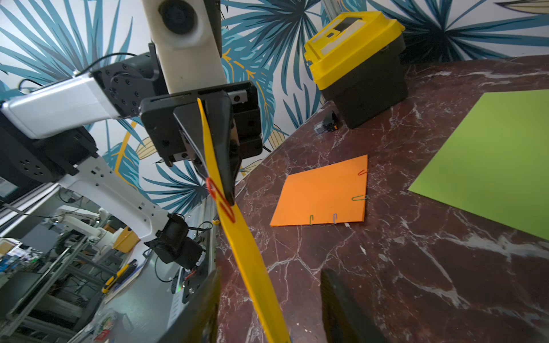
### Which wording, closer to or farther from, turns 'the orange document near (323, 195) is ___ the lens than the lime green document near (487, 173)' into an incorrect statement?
Closer to

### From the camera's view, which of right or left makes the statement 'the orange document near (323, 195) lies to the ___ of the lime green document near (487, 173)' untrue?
Right

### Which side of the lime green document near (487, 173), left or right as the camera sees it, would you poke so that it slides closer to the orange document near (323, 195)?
Right

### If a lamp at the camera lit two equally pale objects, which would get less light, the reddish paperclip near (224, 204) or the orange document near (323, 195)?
The orange document

